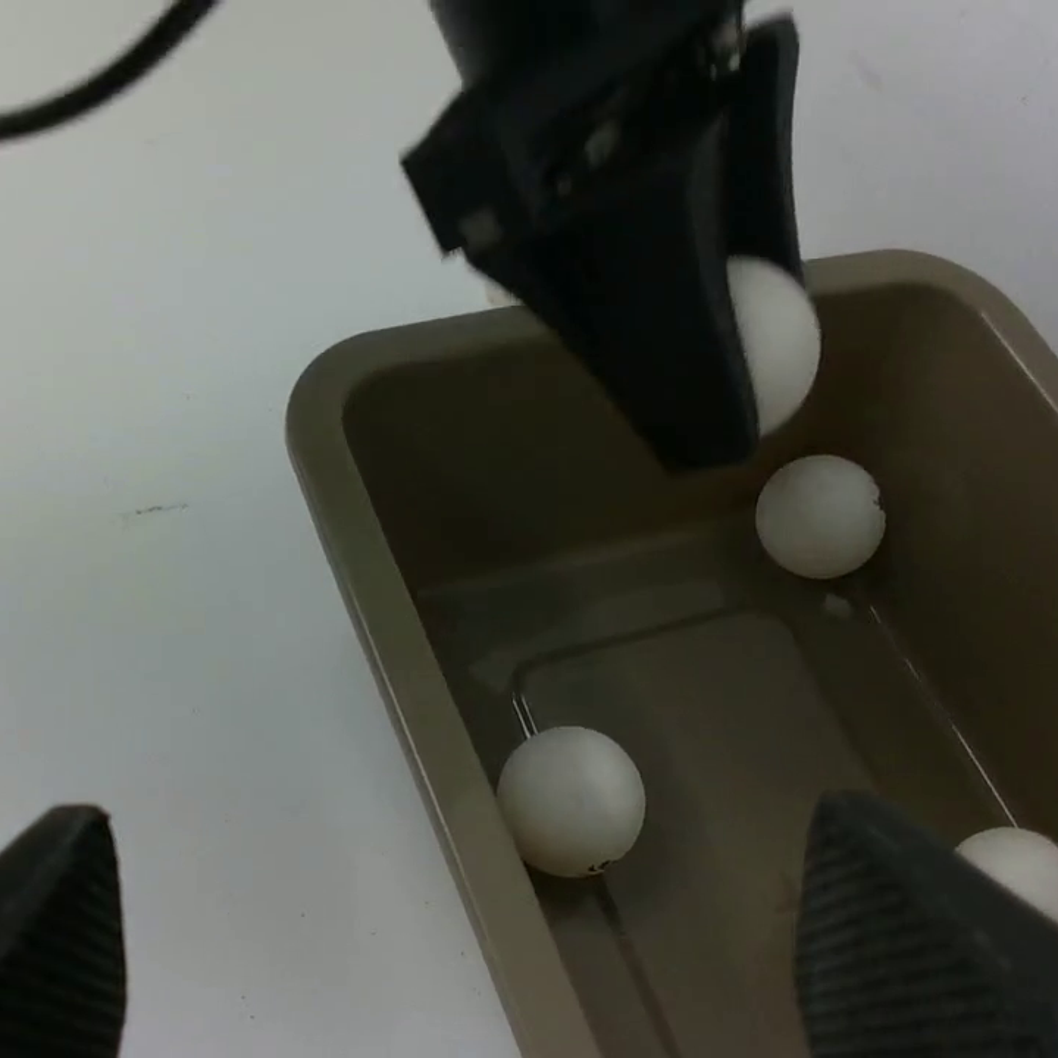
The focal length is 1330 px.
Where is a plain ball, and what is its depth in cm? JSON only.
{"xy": [573, 803], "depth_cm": 34.5}
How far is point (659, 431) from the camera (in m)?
0.317
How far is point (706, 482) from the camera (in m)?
0.440
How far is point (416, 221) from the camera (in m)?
0.512
